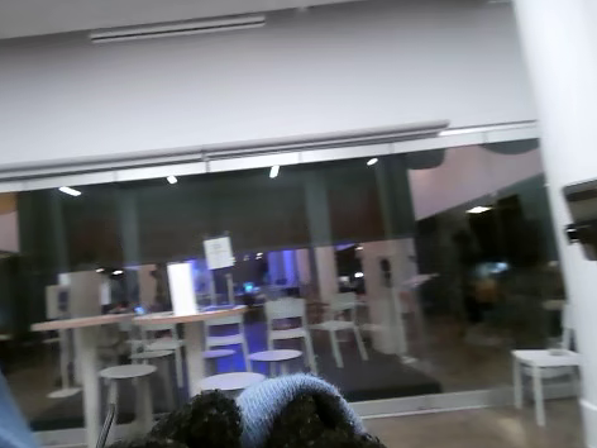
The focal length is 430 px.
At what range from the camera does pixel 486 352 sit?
3723 millimetres

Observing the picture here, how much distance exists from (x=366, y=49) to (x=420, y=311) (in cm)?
213.3

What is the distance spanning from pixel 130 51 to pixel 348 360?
2957 millimetres

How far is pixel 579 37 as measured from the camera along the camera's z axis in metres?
2.495

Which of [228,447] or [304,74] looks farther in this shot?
[304,74]

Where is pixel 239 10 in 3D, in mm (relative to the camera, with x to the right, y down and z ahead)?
(-428, -1526, 3159)

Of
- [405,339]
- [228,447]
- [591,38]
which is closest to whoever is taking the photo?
[228,447]

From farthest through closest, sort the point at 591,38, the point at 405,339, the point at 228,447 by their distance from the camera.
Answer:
the point at 405,339 > the point at 591,38 > the point at 228,447

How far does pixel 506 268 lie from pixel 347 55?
2.179 metres

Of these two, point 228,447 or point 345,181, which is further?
point 345,181

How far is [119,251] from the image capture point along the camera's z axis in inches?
128.81

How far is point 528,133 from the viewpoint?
144.09 inches

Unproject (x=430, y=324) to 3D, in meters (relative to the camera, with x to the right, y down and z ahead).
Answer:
(1.084, 0.839, 3.716)

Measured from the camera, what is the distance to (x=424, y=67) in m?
3.555

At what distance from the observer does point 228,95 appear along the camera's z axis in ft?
10.700

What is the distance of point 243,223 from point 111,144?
1175 mm

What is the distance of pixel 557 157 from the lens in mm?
2578

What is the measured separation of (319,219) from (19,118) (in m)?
2.417

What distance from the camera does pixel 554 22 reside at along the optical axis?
255.5 centimetres

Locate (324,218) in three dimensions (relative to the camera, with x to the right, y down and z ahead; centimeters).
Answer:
(21.1, -4.5, 363.0)

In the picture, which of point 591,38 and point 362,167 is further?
point 362,167

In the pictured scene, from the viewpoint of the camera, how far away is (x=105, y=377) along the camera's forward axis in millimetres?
2367

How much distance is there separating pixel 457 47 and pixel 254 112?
1.654 meters
